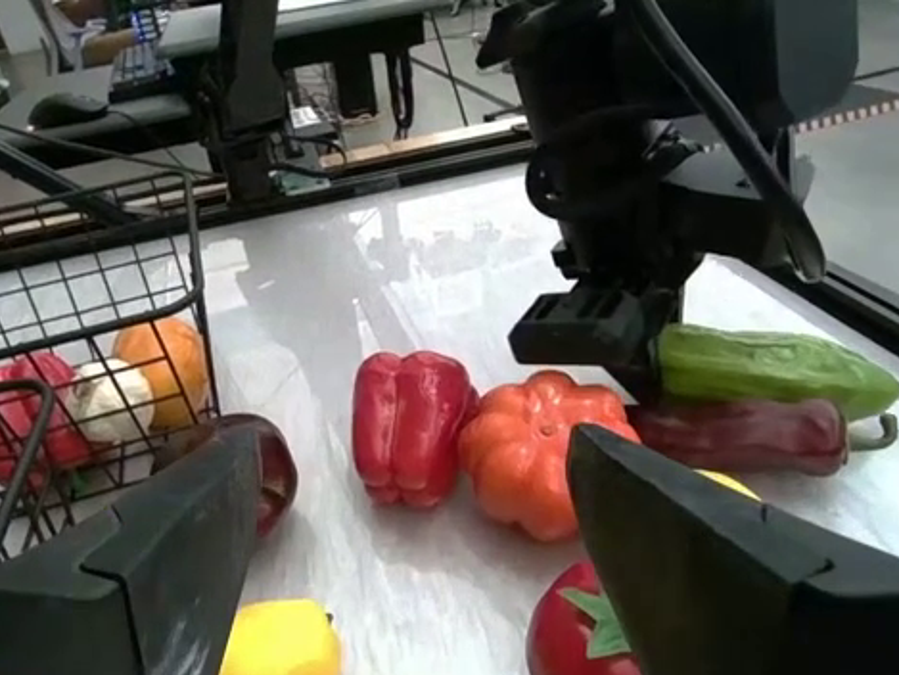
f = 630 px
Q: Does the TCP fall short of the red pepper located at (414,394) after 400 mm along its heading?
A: no
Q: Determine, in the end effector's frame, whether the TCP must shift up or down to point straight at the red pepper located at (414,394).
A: Shift down.
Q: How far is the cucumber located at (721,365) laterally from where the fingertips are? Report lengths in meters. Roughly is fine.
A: It's 0.17 m right.
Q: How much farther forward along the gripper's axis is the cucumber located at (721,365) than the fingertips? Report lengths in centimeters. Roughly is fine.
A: 20 cm forward.
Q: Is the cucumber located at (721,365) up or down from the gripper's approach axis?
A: The gripper should go down.
